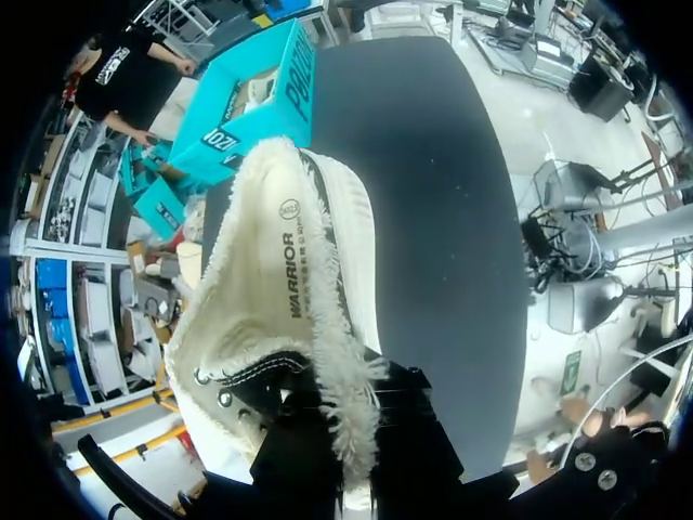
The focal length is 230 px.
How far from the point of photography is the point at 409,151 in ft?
1.218

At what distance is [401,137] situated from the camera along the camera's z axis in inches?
14.81

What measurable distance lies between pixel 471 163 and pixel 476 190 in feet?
0.180

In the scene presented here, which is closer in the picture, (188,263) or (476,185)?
(476,185)

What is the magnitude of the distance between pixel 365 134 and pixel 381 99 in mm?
108

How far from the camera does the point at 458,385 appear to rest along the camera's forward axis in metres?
0.328

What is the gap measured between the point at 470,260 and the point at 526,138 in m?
1.294

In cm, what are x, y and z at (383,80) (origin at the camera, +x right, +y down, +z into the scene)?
(7.3, -42.3, 39.3)

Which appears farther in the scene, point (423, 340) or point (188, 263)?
point (188, 263)

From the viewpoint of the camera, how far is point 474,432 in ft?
1.015

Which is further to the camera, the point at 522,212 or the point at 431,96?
the point at 522,212

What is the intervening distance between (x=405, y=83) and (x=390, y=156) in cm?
21.5

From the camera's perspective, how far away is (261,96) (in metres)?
0.381

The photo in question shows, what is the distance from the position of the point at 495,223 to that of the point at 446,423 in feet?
1.216

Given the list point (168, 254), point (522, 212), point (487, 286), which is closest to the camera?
point (487, 286)

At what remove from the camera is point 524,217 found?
862 millimetres

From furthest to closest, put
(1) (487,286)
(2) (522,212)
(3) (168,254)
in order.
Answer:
(3) (168,254), (2) (522,212), (1) (487,286)

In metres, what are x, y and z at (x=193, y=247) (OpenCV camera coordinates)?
(-0.966, -0.113, 1.152)

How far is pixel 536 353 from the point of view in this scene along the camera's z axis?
2.870ft

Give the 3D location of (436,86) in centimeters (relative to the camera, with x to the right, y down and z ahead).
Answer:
(19.0, -40.1, 36.7)

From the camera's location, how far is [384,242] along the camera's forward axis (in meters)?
0.371

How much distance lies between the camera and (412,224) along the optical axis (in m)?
0.364

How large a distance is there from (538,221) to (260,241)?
3.949 ft
